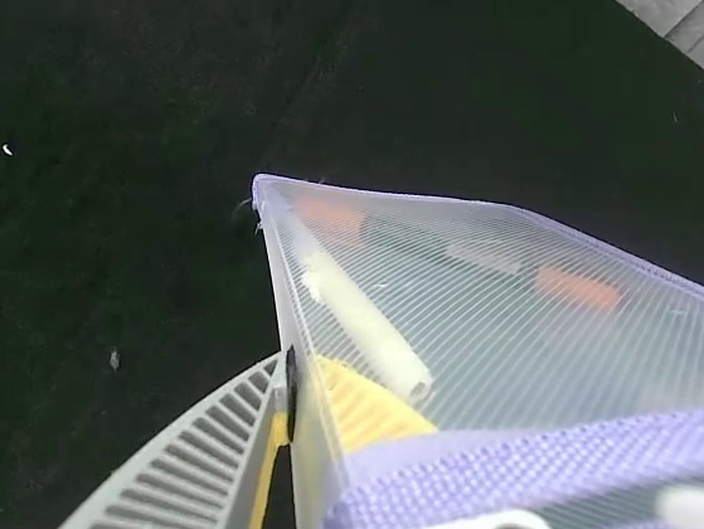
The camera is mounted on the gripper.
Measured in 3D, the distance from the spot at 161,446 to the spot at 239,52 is 22cm.
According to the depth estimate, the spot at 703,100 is 33cm from the camera.
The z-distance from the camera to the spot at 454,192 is 30cm.
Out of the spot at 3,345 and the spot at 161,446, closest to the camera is the spot at 161,446.
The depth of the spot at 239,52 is 28cm.
